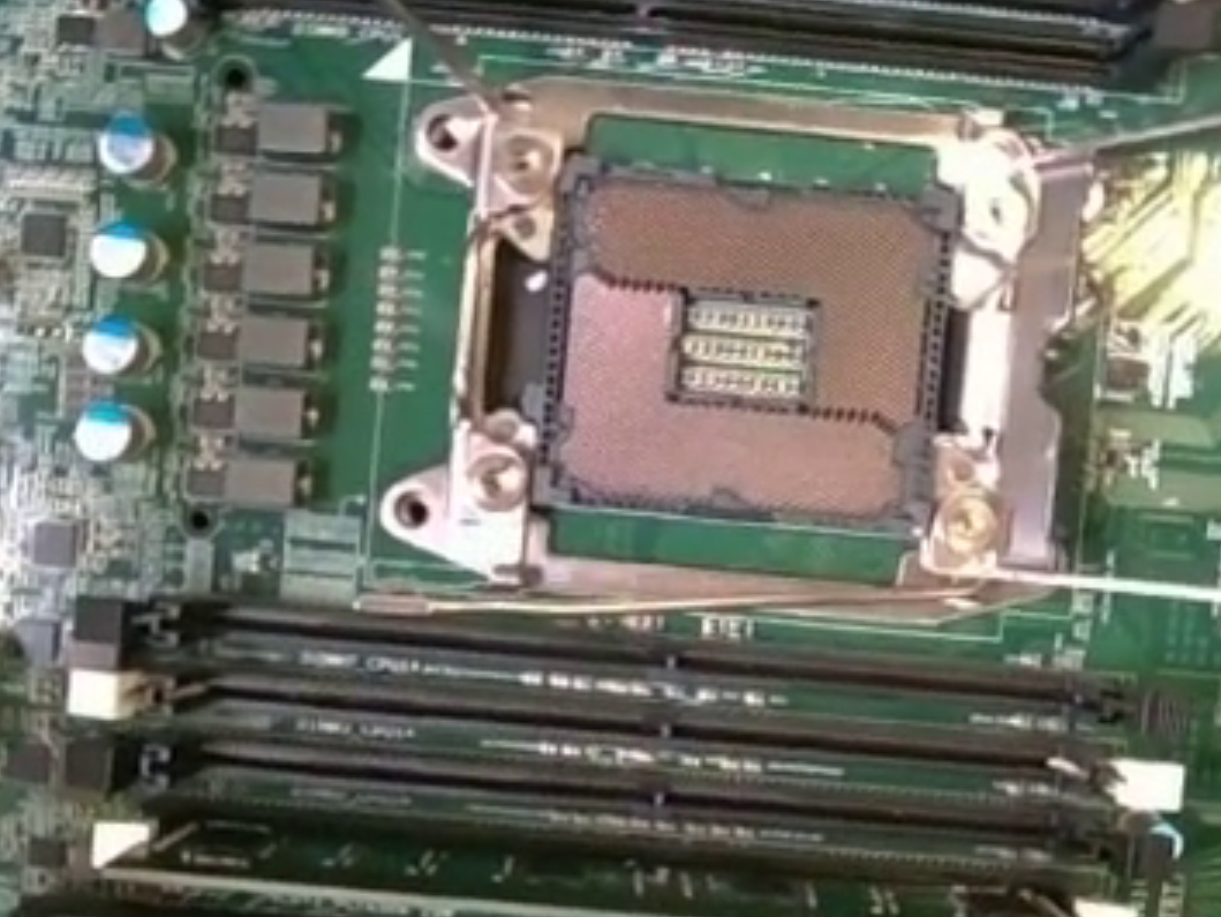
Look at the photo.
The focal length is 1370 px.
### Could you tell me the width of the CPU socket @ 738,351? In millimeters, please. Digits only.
59

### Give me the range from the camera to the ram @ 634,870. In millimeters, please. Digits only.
196

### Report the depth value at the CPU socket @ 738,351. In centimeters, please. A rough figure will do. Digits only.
21

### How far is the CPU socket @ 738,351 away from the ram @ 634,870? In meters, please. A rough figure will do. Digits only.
0.08

